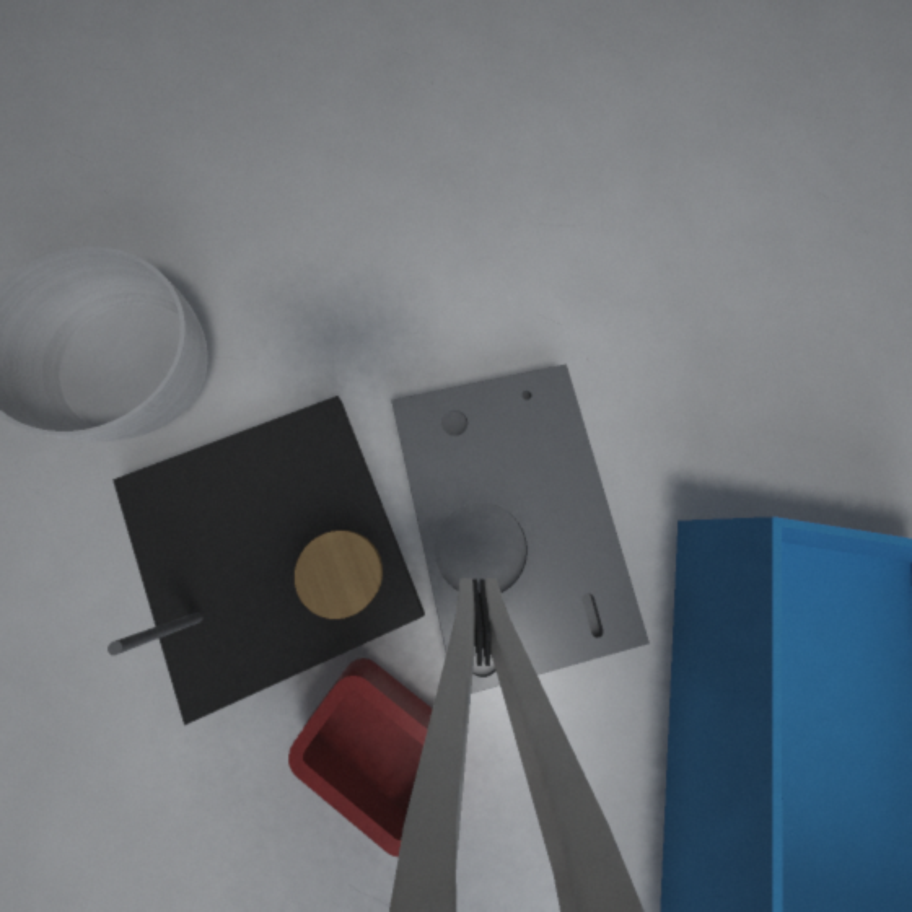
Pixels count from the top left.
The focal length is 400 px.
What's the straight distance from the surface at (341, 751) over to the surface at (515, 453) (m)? 0.189 m.
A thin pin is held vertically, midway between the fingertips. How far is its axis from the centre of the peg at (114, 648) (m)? 0.147 m.
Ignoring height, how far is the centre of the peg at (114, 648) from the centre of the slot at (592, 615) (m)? 0.218 m.
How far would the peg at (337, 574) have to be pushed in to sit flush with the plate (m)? 0.009 m.
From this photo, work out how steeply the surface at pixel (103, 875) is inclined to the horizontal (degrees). 0°.
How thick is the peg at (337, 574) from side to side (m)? 0.046 m.
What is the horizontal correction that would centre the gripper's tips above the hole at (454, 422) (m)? 0.088 m.
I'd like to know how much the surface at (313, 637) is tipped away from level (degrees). 0°.
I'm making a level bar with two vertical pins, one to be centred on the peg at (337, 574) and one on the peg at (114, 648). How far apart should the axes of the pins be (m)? 0.080 m.
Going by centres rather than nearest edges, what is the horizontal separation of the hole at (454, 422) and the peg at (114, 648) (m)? 0.178 m.
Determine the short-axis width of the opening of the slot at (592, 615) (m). 0.007 m.
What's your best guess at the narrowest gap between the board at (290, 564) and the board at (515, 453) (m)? 0.007 m.
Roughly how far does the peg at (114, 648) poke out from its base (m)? 0.058 m.
